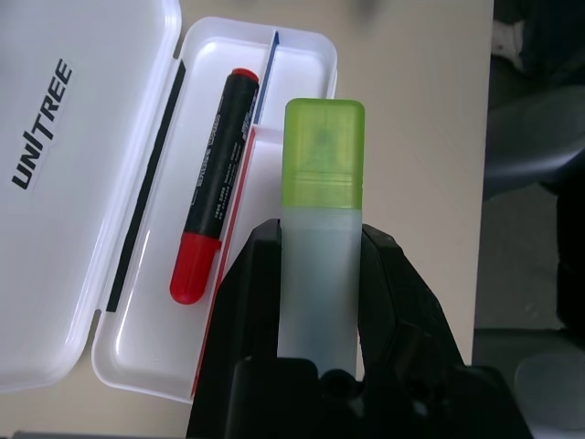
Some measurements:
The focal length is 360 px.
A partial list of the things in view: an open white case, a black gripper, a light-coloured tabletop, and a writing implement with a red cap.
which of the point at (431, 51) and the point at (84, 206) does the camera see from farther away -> the point at (431, 51)
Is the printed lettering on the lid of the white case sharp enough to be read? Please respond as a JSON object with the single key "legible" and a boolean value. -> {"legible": true}
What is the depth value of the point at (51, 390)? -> roughly 16.9 cm
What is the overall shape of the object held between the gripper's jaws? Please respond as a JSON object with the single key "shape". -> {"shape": "elongated and roughly rectangular"}
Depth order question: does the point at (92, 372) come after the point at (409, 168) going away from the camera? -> nope
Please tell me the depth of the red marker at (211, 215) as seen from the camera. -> roughly 17.0 cm
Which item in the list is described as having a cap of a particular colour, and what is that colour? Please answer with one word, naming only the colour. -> Red
